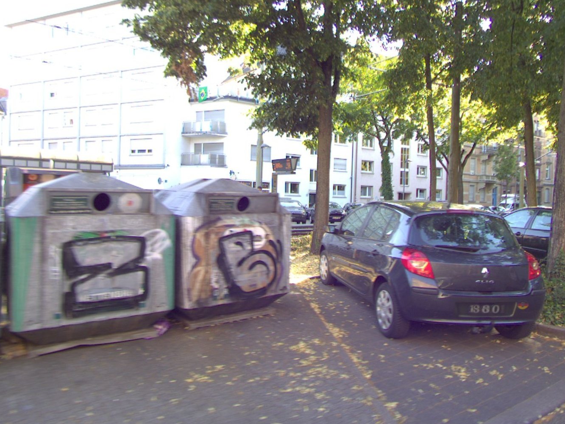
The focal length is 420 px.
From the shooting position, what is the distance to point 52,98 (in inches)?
1622

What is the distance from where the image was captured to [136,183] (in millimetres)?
37460

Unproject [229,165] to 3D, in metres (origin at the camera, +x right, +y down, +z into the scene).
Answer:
(-4.97, -4.17, 38.63)

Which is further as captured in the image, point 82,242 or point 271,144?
point 271,144

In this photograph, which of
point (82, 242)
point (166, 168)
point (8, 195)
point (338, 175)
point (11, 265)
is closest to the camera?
point (11, 265)

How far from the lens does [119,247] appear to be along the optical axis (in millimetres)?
3957

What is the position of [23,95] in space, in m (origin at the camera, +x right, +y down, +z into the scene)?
(-29.37, -12.71, 45.16)

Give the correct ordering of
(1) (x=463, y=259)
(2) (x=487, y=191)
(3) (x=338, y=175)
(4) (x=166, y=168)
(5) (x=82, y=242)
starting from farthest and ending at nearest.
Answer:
(2) (x=487, y=191) → (3) (x=338, y=175) → (4) (x=166, y=168) → (1) (x=463, y=259) → (5) (x=82, y=242)

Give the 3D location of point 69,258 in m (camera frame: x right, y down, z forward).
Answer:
(-1.93, 0.41, 3.66)

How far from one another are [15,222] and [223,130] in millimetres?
35823

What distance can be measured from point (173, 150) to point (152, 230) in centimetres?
3499

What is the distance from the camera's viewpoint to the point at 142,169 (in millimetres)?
37113

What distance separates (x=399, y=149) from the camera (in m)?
54.4

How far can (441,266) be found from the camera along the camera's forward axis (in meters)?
4.43

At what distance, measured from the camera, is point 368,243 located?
5.33 meters

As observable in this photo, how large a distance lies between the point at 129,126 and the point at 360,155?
25538mm

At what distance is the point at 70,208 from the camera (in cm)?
373

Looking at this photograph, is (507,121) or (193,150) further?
(193,150)

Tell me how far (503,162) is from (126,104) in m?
37.0

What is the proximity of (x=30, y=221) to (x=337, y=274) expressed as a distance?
5.07m

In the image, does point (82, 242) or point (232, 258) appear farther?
point (232, 258)

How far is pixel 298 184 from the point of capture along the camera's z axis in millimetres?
43414

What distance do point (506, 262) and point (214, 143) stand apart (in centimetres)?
3599
